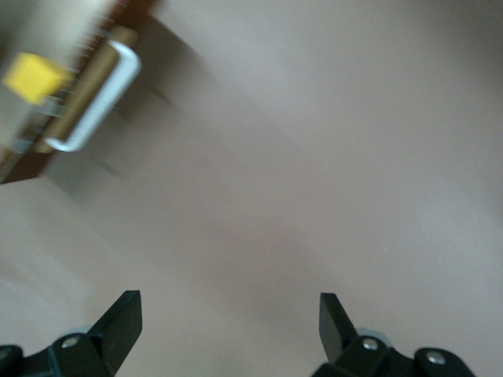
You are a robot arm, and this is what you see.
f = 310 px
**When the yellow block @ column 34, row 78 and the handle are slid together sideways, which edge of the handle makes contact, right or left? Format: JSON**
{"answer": "left"}

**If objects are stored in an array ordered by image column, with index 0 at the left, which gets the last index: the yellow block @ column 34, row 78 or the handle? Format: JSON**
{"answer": "the handle"}

